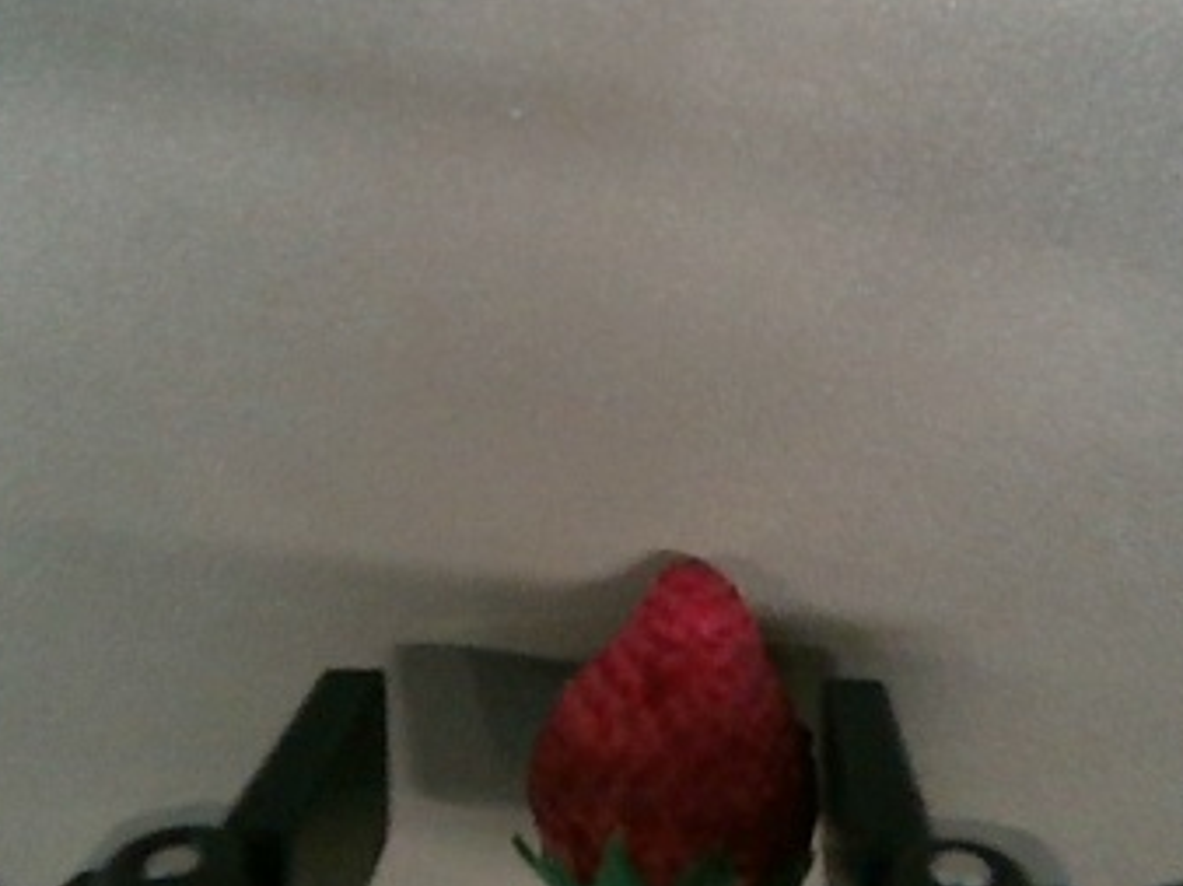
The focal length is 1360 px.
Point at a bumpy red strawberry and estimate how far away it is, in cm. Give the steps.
Pixel: (670, 775)
Edges: (547, 725), (810, 764)
Apparent size = sqrt((810 - 547)^2 + (764 - 725)^2) = 266 px
Actual size ≈ 2.8 cm
Distance from the camera = focal length * actual size / apparent size = 1360 * 2.8 / 266 = 14.3 cm
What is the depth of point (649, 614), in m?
0.15
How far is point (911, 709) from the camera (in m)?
0.16
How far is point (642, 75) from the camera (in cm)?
14.0
